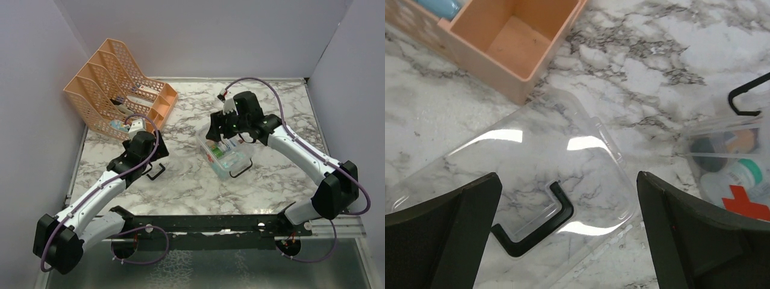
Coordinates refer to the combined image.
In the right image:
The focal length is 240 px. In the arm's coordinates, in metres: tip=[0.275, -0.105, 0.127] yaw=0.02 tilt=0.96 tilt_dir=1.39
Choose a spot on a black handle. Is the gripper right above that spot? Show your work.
Black handle: pixel (543, 231)
Spot straight below the gripper: (543, 170)
Error right in the image ≈ -0.003 m
Error up in the image ≈ -0.061 m
Image right, in the arm's axes = (cos(yaw), sin(yaw)) = (cos(0.02), sin(0.02)) = (1.000, 0.020)
Image up, in the arm's axes = (-sin(yaw), cos(yaw)) = (-0.020, 1.000)
Move = error right × image right + error up × image up = -0.003 × (1.000, 0.020) + (-0.061) × (-0.020, 1.000) = (-0.002, -0.061) m
New position = tip + move = (0.275, -0.105) + (-0.002, -0.061) = (0.273, -0.166) m
Length of the move = √((-0.002)² + (-0.061)²) = 0.061 m
Lined up (within 0.02 m)? 0.061 ≥ 0.02, so no
